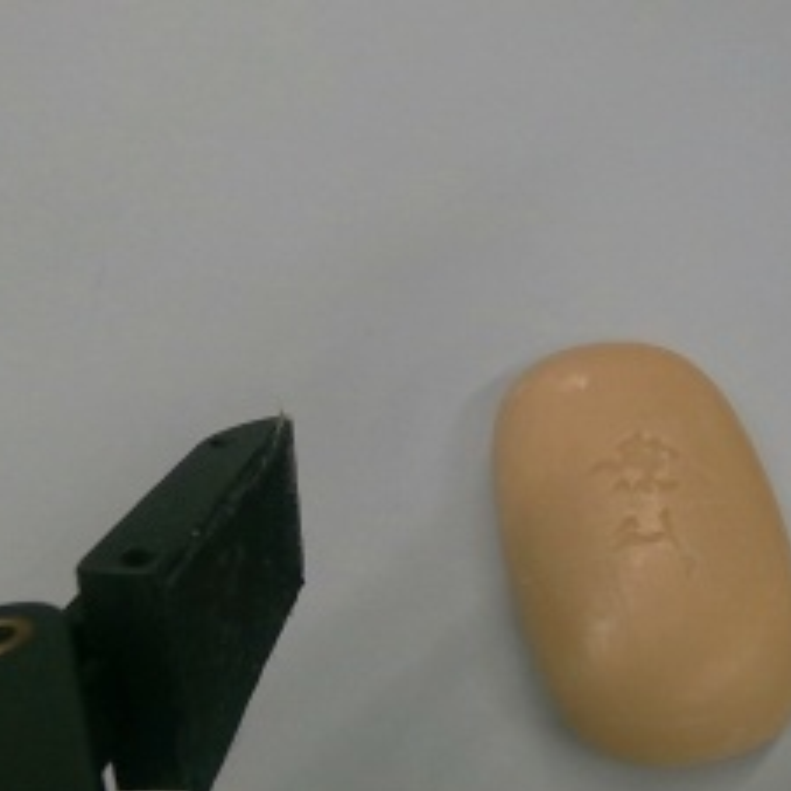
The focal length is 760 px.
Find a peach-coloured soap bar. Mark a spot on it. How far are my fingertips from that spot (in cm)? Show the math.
Where the fingertips would meet: pixel (544, 470), depth: about 11.4 cm
Peach-coloured soap bar: pixel (642, 526), depth: about 14.9 cm
Forward = object depth - fingertip depth = 14.9 - 11.4 = 3.5 cm
Right of the fingertips: about 2.2 cm
Down from the fingertips: about 1.3 cm
Straight-line distance = sqrt(forward^2 + right^2 + down^2) = sqrt(3.5^2 + 2.2^2 + 1.3^2) = 4.3 cm
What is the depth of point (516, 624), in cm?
16.5
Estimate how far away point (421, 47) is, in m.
0.265
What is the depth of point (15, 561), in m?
0.175
